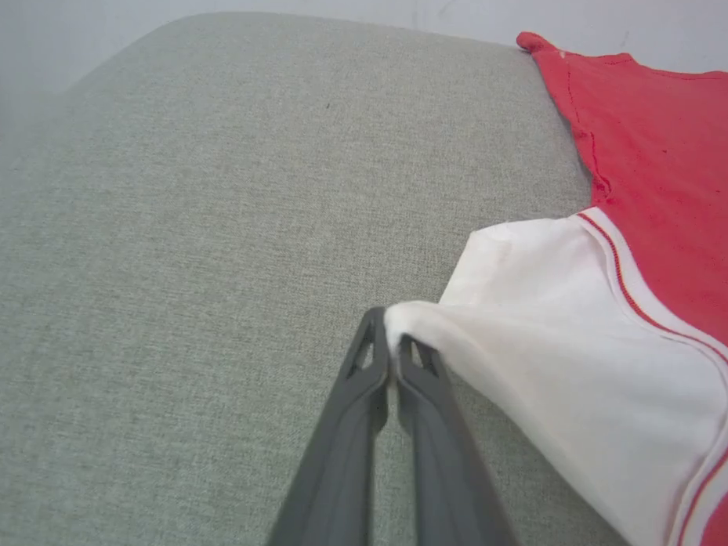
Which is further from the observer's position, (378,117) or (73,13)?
(73,13)

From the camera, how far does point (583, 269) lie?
0.515ft

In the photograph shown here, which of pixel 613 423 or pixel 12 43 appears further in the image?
pixel 12 43

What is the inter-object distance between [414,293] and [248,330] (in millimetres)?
68

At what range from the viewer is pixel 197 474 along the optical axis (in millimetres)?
131

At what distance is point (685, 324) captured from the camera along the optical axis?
13.9 centimetres

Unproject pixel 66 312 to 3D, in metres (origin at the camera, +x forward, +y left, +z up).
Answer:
(0.168, 0.121, -0.016)

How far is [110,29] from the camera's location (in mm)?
579

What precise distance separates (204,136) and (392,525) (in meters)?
0.219

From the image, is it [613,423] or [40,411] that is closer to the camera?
[613,423]

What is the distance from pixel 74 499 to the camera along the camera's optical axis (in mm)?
130

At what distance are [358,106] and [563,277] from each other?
17.0cm

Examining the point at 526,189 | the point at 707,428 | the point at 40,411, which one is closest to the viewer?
the point at 707,428

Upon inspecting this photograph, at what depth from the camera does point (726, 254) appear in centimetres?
16.5

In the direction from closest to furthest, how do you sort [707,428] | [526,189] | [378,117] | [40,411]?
[707,428]
[40,411]
[526,189]
[378,117]

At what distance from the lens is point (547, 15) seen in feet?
1.461

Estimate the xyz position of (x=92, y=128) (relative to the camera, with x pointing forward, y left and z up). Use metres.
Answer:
(0.251, 0.168, 0.090)

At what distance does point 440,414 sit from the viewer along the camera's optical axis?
68mm

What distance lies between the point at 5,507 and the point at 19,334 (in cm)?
6.5

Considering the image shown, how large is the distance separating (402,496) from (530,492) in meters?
0.041

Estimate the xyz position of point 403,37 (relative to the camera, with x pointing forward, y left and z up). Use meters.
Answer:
(0.343, -0.036, 0.215)

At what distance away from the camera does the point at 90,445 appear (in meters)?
0.139

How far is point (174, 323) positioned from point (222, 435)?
50 millimetres
